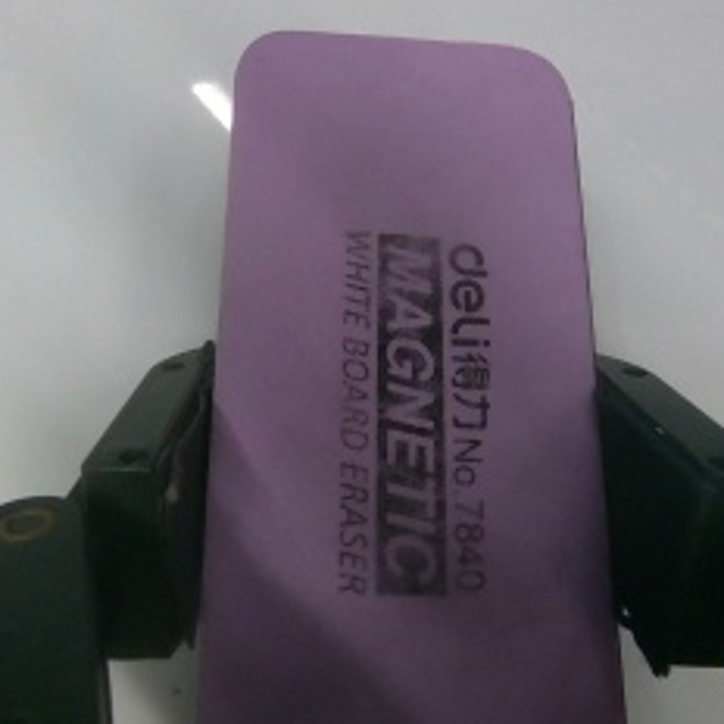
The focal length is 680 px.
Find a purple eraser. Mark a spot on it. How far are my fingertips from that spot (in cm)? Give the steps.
Where the fingertips would meet: pixel (380, 407), depth: about 11.2 cm
Purple eraser: pixel (407, 625), depth: about 7.3 cm
Forward = object depth - fingertip depth = 7.3 - 11.2 = -3.9 cm
Right of the fingertips: about 0.0 cm
Down from the fingertips: about 2.1 cm
Total distance = sqrt(forward^2 + right^2 + down^2) = sqrt((-3.9)^2 + 0.0^2 + 2.1^2) = 4.4 cm
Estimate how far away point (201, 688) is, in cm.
7.1
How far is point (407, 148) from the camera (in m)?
0.086
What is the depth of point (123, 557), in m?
0.067
